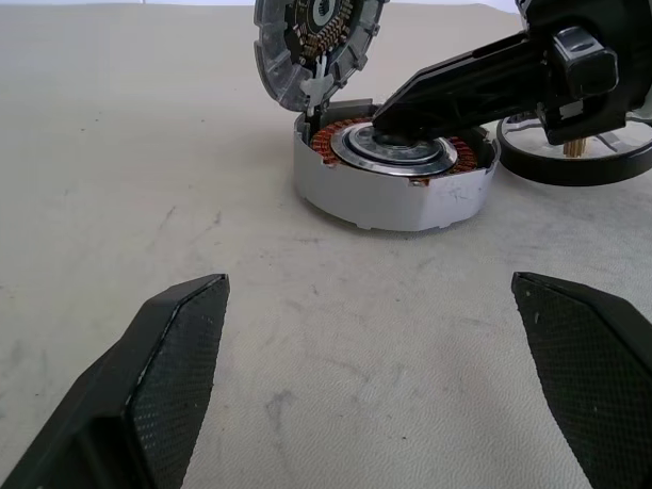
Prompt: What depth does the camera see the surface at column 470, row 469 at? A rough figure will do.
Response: Maybe 10 cm.

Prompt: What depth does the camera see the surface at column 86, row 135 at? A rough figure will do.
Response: Maybe 25 cm.

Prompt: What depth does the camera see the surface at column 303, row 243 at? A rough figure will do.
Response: Maybe 18 cm.

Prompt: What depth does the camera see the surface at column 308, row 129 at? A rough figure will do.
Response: Maybe 21 cm.

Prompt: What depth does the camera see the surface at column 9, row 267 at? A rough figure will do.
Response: Maybe 15 cm.

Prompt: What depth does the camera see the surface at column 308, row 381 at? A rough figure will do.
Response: Maybe 12 cm.

